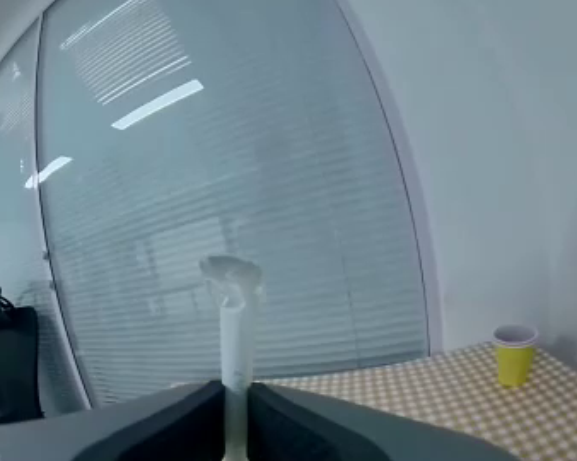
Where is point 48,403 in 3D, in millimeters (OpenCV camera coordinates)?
(-1034, 757, 677)

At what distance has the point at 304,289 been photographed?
0.542m

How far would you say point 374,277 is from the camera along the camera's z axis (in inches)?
20.53

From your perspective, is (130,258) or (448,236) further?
(130,258)

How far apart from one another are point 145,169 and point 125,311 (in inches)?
15.80

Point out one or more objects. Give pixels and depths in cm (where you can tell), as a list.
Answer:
- straw (234, 412): 9.0 cm
- yellow cup (514, 355)

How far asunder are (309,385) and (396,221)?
1.199 feet

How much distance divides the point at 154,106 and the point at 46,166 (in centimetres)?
50.5

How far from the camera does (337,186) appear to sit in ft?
1.750

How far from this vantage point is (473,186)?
470 mm

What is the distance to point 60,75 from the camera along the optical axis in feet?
2.161

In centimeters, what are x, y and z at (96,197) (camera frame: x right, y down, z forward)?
(-54.9, -11.1, 62.1)

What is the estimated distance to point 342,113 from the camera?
1.734ft

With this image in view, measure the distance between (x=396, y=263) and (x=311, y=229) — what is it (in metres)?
0.186

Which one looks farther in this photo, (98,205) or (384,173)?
(98,205)

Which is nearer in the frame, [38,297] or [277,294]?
[277,294]

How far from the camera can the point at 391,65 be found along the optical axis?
0.495 meters

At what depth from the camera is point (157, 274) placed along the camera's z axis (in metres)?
0.592
